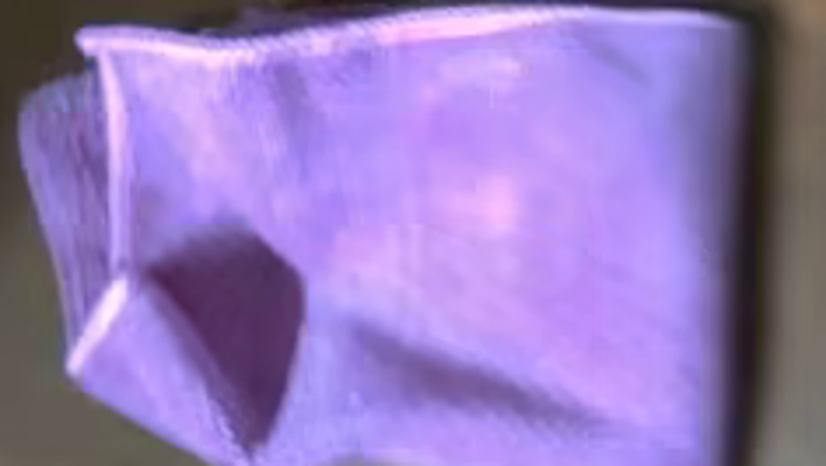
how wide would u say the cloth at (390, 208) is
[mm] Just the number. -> 100
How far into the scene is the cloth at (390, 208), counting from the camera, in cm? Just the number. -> 26.1
